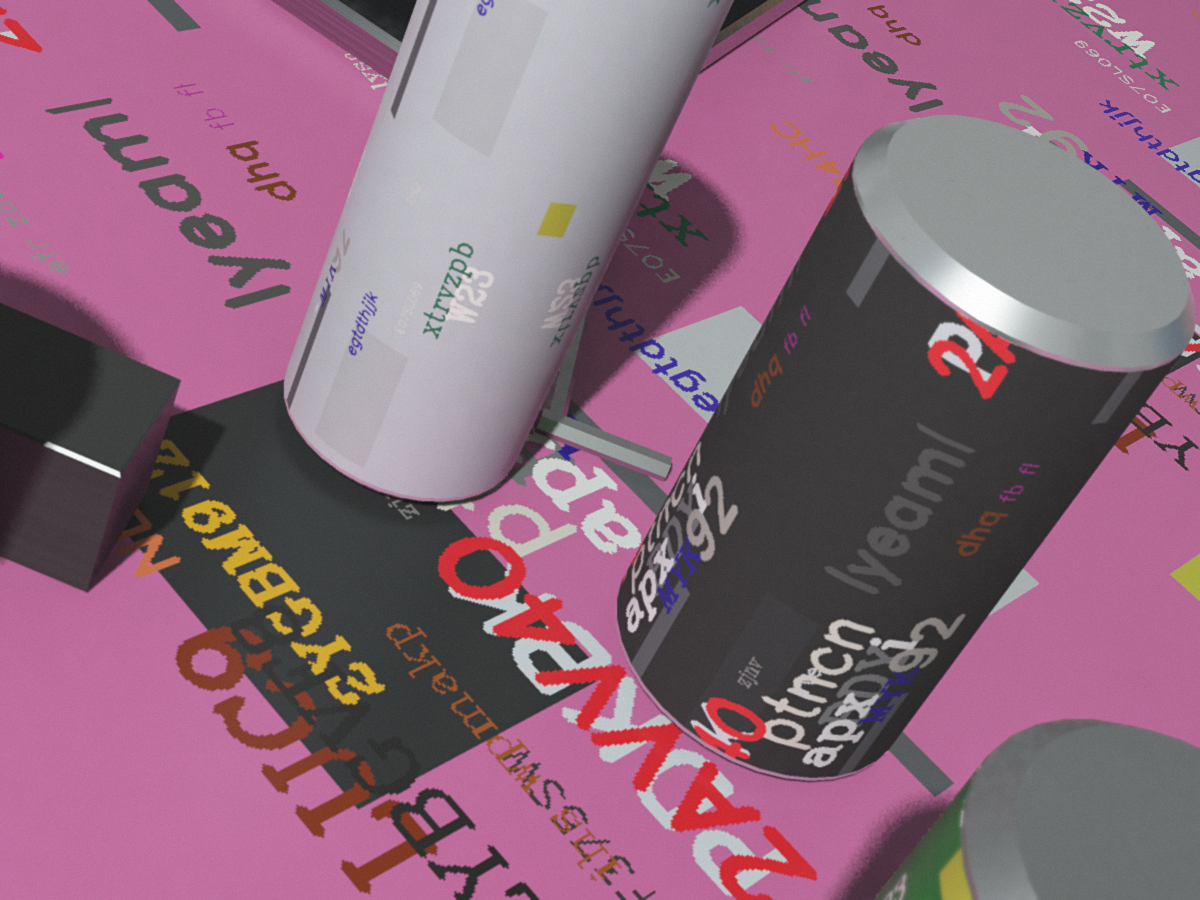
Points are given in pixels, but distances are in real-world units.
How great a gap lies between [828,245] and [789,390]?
0.088 ft

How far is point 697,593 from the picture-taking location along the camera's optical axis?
377 mm

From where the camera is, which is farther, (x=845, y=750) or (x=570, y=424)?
(x=570, y=424)

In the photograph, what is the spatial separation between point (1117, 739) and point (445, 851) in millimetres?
156

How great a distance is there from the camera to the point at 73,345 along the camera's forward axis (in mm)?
364

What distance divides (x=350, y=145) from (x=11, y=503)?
6.85 inches

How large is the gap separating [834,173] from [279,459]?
0.762ft

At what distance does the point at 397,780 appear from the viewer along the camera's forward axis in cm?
36.1

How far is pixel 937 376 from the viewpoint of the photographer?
32.7 centimetres

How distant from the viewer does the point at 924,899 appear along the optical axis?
0.725 feet

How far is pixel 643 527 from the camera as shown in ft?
1.43

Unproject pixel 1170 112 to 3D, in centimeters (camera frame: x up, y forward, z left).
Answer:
(11.9, 69.7, -20.1)

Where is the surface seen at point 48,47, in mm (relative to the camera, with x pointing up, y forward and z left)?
(98, 483, 135)

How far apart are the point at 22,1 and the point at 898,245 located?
26.8 cm

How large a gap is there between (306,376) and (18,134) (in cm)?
10.5

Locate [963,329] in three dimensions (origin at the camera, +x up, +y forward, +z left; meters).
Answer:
(0.020, 0.320, -0.059)

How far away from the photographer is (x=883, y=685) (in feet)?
1.23

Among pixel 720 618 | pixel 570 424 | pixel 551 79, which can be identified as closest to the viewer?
pixel 551 79

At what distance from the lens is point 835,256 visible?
0.34 m

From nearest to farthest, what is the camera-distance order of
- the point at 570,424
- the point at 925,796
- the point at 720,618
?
the point at 720,618, the point at 925,796, the point at 570,424

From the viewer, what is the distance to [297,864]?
34.0 centimetres

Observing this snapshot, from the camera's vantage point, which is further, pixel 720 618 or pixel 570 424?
pixel 570 424

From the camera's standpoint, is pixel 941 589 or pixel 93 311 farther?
pixel 93 311
